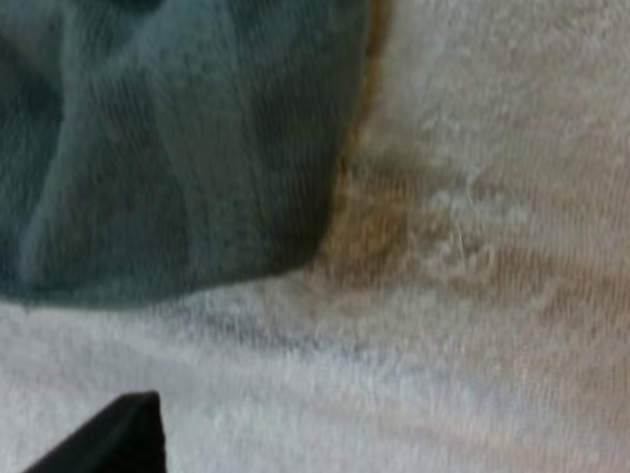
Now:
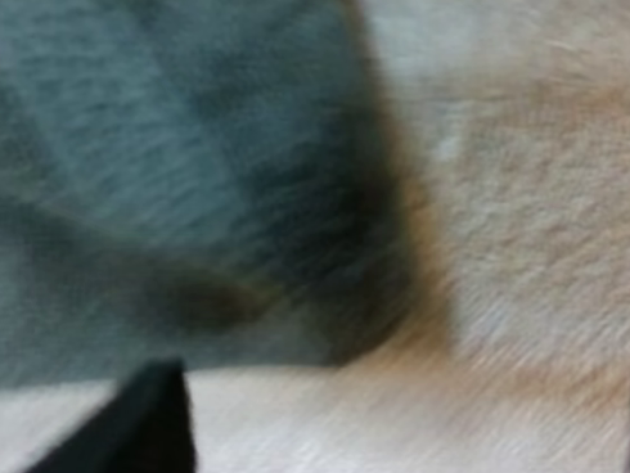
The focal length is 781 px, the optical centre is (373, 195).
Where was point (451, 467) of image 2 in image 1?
[493, 460]
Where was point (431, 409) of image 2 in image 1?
[491, 420]
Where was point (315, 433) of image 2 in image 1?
[412, 416]
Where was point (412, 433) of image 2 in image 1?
[474, 432]
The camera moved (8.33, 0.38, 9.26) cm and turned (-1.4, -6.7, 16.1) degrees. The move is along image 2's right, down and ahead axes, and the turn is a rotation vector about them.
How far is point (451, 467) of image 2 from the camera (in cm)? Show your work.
Same point in image 1: (493, 460)
Lens distortion: small
With the camera's turn undone = (493, 460) rotated by (1.4, 6.7, -16.1) degrees = (655, 389)
Disparity in x = 655 - 451 = 204 px
Pixels from centre = 655 - 373 = 282 px
Depth = (focal length × move right - pixels from centre × move ahead) / disparity = (781 × 8.33 - 282 × 9.26) / 204 = (6505.73 - 2611.32) / 204 = 3894.41 / 204 = 19.1 cm
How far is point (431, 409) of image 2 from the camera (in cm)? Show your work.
Same point in image 1: (491, 420)
Lens distortion: small
With the camera's turn undone = (491, 420) rotated by (1.4, 6.7, -16.1) degrees = (642, 351)
Disparity in x = 642 - 431 = 211 px
Pixels from centre = 642 - 373 = 269 px
Depth = (focal length × move right - pixels from centre × move ahead) / disparity = (781 × 8.33 - 269 × 9.26) / 211 = (6505.73 - 2490.94) / 211 = 4014.79 / 211 = 19.0 cm
